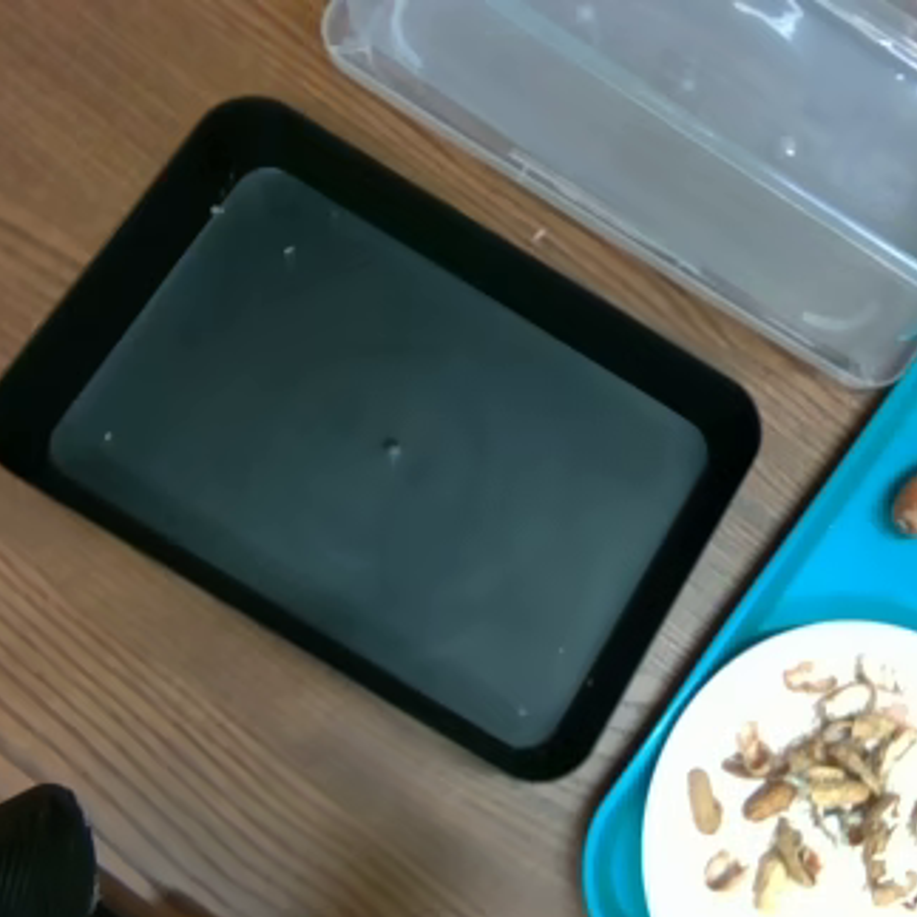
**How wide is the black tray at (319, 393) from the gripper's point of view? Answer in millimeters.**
191

